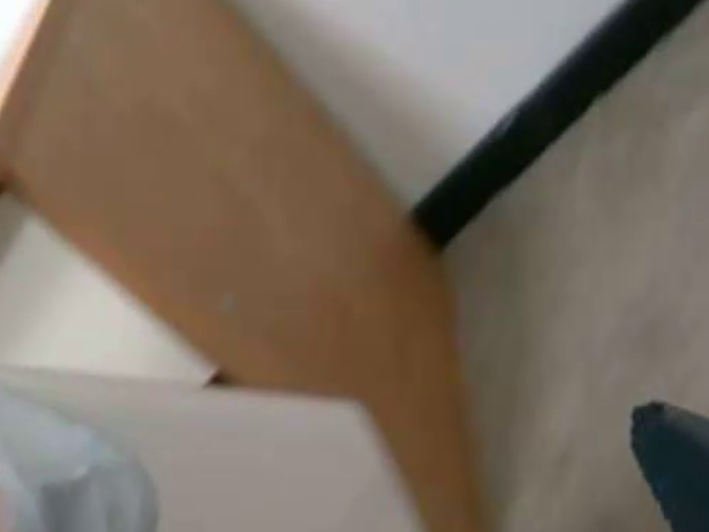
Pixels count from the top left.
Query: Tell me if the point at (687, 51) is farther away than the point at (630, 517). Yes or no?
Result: yes
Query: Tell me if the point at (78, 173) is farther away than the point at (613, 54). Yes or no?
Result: no
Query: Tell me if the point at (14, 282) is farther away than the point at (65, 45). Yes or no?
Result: no
